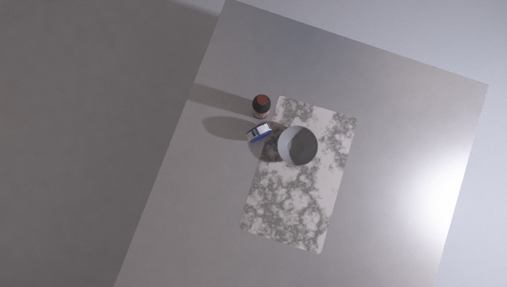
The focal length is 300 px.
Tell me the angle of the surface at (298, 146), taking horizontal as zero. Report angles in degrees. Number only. 0
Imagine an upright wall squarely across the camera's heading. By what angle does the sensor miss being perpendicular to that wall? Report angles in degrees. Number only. 7
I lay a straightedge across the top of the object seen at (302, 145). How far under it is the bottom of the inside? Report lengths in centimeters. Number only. 4.6
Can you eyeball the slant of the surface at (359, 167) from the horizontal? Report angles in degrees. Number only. 0
